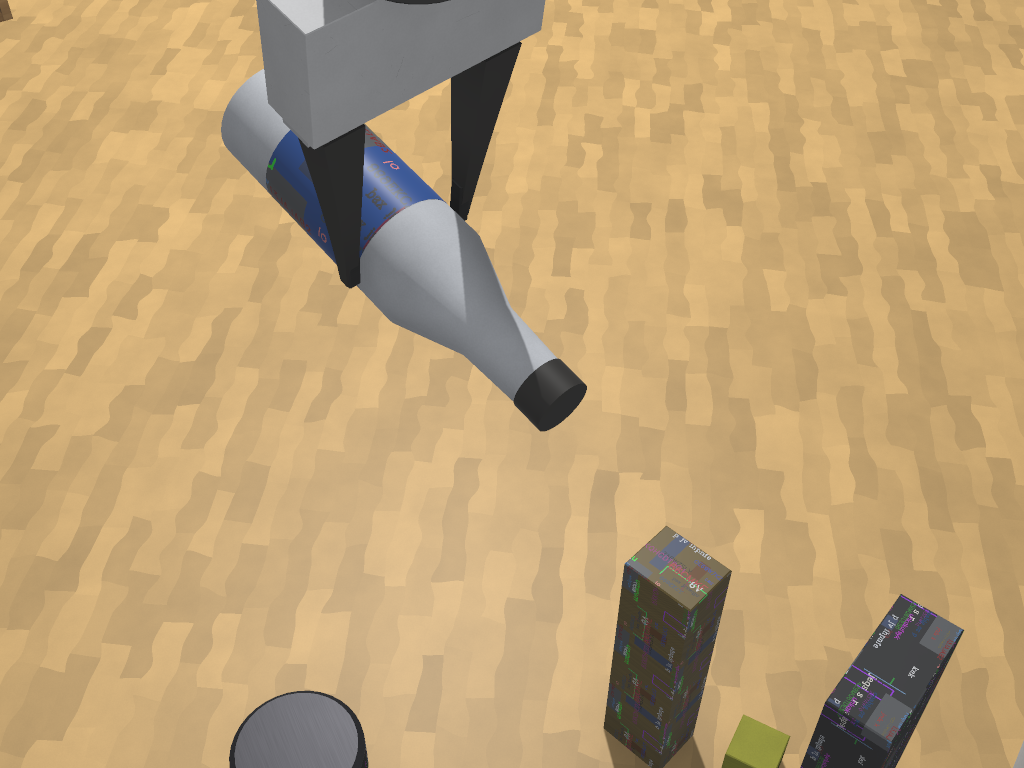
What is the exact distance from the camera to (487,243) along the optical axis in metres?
1.155

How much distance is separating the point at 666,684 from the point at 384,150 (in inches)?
13.81

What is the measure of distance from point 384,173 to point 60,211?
75.3 cm

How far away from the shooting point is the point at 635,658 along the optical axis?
69.6cm

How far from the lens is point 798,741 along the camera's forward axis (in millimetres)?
771

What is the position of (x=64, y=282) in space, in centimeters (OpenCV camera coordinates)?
(-42.8, -9.7, 110.6)

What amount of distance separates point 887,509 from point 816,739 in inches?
12.76

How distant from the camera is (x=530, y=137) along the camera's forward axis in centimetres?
129.4

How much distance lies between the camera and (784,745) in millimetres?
734

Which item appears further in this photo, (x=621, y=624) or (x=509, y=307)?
(x=621, y=624)

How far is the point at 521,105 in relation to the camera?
134.2cm

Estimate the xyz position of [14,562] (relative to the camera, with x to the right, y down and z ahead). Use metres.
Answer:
(-0.374, 0.134, 0.870)

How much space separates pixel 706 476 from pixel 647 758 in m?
0.260

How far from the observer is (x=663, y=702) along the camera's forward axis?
699 mm

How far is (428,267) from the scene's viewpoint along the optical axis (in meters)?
0.533

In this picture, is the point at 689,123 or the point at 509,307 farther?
the point at 689,123

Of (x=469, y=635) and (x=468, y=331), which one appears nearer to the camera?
(x=468, y=331)
